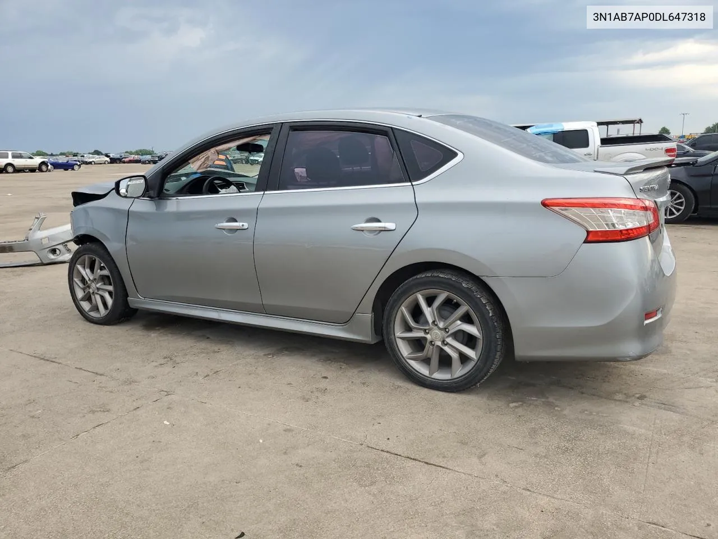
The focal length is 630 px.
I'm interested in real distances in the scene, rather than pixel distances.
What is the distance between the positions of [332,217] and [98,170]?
53.8 m

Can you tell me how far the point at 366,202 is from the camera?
3672 mm

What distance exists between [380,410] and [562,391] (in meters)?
1.08

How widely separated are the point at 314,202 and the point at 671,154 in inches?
511

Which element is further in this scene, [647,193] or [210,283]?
[210,283]

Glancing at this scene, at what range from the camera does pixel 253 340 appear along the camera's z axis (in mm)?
4711

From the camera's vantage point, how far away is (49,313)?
5684 millimetres

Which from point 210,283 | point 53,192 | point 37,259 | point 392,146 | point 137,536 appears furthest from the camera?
point 53,192

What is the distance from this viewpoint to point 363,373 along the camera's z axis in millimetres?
3982

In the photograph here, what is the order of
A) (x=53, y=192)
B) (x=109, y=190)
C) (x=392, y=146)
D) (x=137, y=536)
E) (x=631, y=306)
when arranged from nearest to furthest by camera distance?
(x=137, y=536), (x=631, y=306), (x=392, y=146), (x=109, y=190), (x=53, y=192)

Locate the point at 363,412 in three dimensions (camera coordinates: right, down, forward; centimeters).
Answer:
(3, 78, 341)

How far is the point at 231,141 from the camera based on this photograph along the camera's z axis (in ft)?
14.5

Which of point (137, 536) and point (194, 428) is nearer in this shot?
point (137, 536)

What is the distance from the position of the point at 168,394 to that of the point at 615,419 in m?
2.50

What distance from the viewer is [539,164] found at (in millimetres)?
3332

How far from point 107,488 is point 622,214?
2.70m

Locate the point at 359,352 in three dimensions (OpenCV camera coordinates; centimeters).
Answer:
(0, 58, 440)

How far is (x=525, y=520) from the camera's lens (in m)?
2.40

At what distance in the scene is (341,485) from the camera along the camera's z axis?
2680 mm

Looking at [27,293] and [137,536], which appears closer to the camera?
[137,536]

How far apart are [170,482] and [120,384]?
133cm

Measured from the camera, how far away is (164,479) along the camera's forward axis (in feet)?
9.10

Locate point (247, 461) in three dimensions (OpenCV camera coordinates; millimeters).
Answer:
(-518, 891, 2906)
